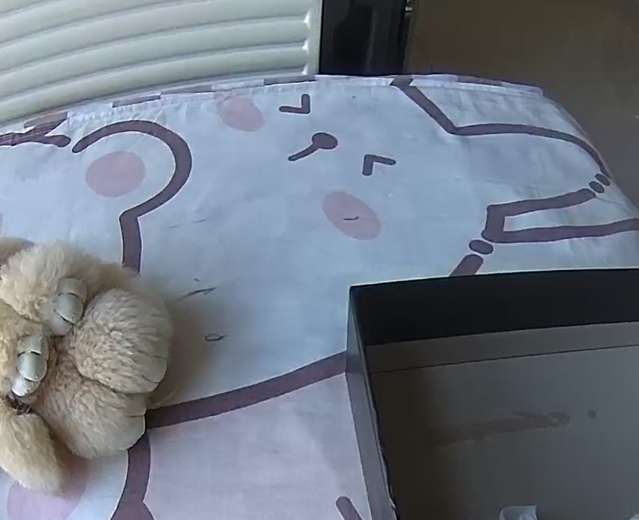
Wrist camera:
1. How much extra distance from the camera does pixel (85,9) have compared with pixel (173,486) in cm?
Approximately 14.2 cm.
2. If I'm looking through this camera, how far away is pixel (638,185) in cm?
Approximately 67.8 cm.
3. Camera-to-pixel (69,109) range in cm?
Approximately 45.2 cm.
